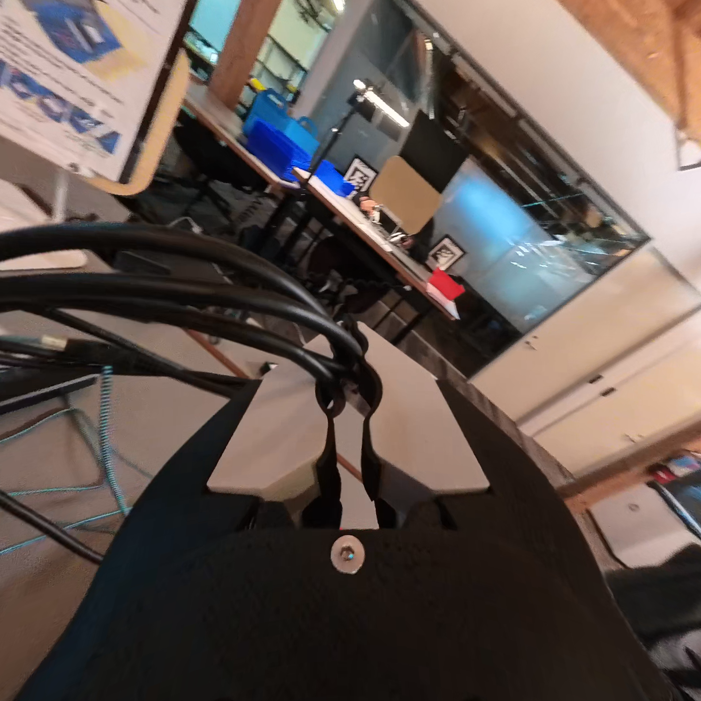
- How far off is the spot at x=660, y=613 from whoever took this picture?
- Estimated at 122.2cm.
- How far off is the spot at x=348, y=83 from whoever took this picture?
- Estimated at 326.5cm.
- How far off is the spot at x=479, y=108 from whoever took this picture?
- Estimated at 312.1cm.
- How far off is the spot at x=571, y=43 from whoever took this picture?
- Estimated at 264.2cm.
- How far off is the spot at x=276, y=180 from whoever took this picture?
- Estimated at 163.8cm.
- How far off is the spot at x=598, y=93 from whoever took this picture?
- Estimated at 271.9cm.
